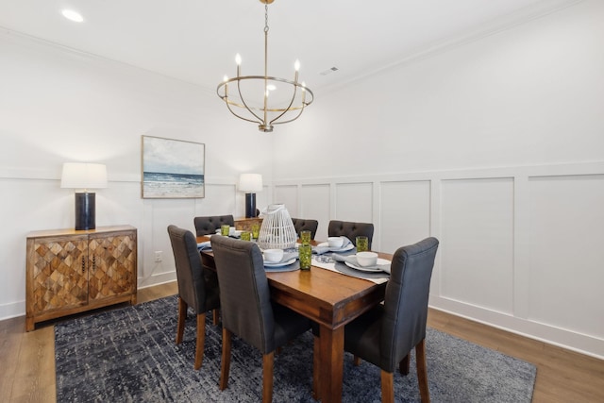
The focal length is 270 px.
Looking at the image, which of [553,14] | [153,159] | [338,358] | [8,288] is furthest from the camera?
[153,159]

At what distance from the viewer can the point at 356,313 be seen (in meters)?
1.38

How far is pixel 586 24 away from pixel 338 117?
2408mm

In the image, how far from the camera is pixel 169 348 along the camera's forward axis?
2.10m

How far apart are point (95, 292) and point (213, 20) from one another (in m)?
2.81

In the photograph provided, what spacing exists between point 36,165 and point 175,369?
2548 millimetres

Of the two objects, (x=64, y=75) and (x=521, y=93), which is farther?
(x=64, y=75)

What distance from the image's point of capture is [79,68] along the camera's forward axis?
118 inches

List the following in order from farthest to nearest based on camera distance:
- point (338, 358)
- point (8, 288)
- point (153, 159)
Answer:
point (153, 159)
point (8, 288)
point (338, 358)

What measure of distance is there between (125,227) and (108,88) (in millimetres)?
1660

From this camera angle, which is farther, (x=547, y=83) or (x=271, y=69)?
(x=271, y=69)

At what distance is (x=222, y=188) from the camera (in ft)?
13.9

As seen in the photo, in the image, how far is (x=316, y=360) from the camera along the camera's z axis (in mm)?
1513

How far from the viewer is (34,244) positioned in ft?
7.83

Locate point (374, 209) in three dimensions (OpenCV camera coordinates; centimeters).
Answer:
(89, 9, 338)

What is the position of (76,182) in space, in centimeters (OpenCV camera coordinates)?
(-218, -18, 265)

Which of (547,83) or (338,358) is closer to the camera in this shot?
(338,358)

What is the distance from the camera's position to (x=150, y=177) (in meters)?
3.50

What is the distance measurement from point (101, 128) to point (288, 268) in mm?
2941

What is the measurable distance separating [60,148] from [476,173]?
4.24 meters

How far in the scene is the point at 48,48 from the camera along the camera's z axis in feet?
9.23

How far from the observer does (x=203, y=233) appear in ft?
9.96

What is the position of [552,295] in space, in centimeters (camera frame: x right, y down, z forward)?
(207, 78, 225)
